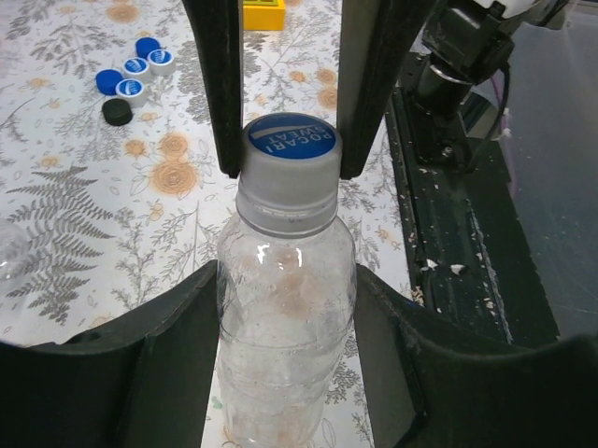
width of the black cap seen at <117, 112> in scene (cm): 2.8
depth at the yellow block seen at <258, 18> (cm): 49.0
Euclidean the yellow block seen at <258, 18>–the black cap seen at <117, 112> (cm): 23.7
